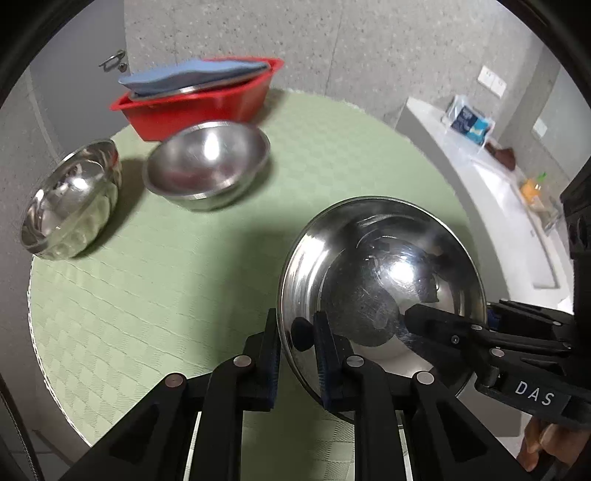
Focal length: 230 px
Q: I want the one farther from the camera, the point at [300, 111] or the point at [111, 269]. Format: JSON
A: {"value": "point at [300, 111]"}
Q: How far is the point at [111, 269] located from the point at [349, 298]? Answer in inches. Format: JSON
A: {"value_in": 9.1}
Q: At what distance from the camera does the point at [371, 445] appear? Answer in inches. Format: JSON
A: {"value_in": 1.6}
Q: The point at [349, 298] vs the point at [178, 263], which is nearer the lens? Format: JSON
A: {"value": "point at [349, 298]"}
